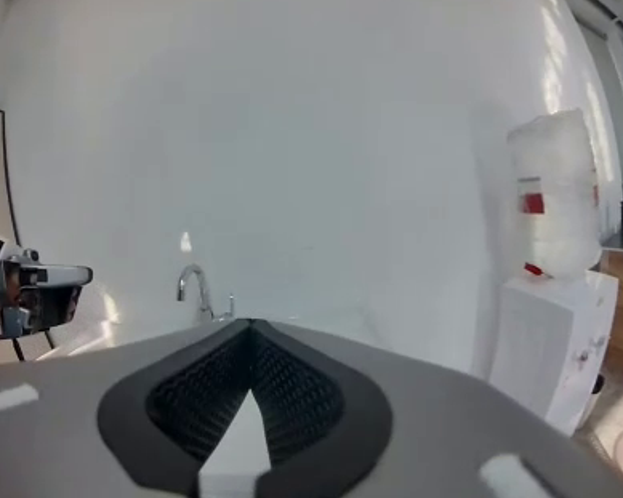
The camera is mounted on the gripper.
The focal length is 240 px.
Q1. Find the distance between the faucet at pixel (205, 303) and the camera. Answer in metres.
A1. 0.708

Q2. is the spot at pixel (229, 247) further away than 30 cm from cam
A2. yep

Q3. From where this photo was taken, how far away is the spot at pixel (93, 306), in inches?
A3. 27.2

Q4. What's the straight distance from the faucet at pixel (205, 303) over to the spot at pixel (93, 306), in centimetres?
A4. 48.0

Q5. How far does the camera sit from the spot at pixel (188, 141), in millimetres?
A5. 662

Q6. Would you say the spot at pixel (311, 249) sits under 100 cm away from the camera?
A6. yep

